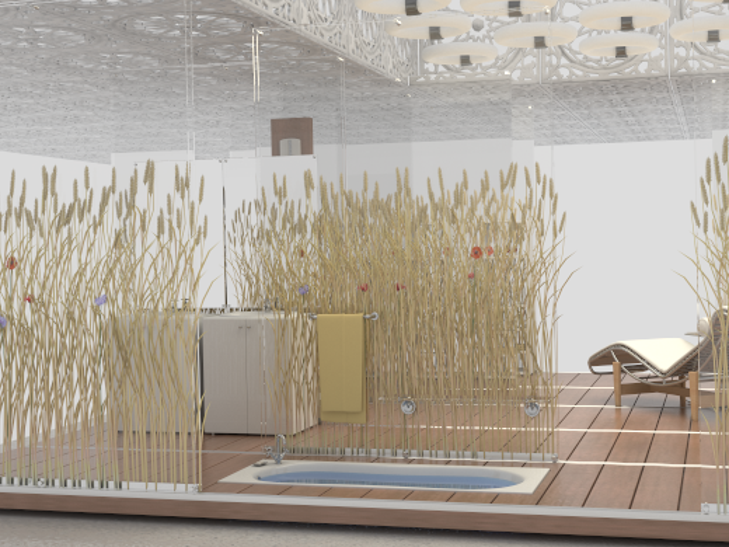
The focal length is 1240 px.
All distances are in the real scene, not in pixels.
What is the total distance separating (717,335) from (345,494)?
6.58 ft

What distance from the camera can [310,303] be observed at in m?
7.51

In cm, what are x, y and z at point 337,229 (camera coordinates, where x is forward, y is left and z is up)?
(745, 16, 26)

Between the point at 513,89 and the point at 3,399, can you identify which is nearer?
the point at 3,399

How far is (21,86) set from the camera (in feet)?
21.7

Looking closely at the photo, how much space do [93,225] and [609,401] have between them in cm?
489

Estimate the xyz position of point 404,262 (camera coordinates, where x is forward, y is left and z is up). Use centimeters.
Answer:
(735, -24, 6)

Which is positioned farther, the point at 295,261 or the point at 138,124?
the point at 295,261

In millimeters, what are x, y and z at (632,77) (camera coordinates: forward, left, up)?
(11912, -2565, 1870)

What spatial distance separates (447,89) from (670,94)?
6.49m

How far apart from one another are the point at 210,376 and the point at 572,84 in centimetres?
540

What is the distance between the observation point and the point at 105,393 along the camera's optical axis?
6.52 meters

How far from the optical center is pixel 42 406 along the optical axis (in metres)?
6.62

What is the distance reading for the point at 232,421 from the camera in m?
8.41

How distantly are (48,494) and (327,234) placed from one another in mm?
2202

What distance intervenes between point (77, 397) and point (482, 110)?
2.80m

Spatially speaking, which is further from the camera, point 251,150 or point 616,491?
point 251,150

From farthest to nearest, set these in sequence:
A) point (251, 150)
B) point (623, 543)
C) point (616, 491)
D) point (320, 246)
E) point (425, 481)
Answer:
point (251, 150)
point (320, 246)
point (425, 481)
point (616, 491)
point (623, 543)

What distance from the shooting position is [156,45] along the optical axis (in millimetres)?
6390

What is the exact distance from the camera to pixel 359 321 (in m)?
7.34

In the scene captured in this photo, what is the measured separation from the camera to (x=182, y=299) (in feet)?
20.9

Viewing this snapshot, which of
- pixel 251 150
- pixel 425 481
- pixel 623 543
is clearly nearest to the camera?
pixel 623 543

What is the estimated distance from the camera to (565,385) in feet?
36.3
